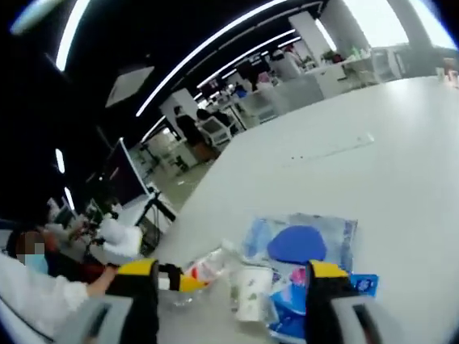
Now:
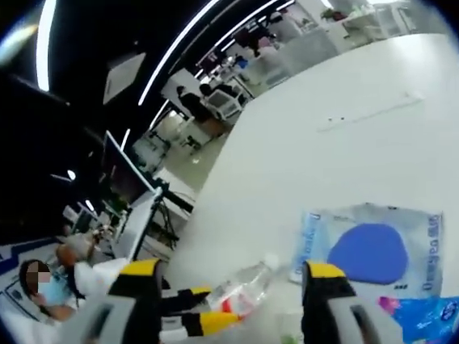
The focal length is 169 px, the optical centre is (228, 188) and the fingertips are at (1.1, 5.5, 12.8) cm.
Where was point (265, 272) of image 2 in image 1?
[223, 253]
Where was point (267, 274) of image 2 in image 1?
[224, 255]
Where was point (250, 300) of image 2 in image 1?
[212, 270]
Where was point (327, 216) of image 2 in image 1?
[270, 221]
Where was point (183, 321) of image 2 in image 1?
[169, 276]
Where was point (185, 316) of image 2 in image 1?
[170, 272]
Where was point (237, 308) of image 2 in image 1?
[202, 274]
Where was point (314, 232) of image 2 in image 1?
[260, 230]
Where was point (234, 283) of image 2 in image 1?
[201, 258]
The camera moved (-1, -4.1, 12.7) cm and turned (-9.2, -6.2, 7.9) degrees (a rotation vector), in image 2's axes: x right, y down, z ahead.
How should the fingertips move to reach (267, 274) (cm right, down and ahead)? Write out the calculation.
In image 1: (224, 255)
Lens distortion: too large to triangulate
Estimated depth ≈ 20.9 cm
Right of the camera ≈ 5.3 cm
Down from the camera ≈ 12.0 cm
Offset = (right, down, depth) − fingertips = (5.3, 12.0, 20.9) − (1.1, 5.5, 12.8) = (4.2, 6.5, 8.1) cm
If I closed now, would that point be between the fingertips? no
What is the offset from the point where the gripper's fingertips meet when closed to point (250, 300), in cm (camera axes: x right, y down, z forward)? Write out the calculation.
In image 1: (212, 270)
Lens distortion: too large to triangulate
Estimated depth ≈ 18.3 cm
Right of the camera ≈ 2.8 cm
Down from the camera ≈ 14.5 cm
Offset = (right, down, depth) − fingertips = (2.8, 14.5, 18.3) − (1.1, 5.5, 12.8) = (1.7, 9.0, 5.5) cm
If I closed now, would that point be between the fingertips? no
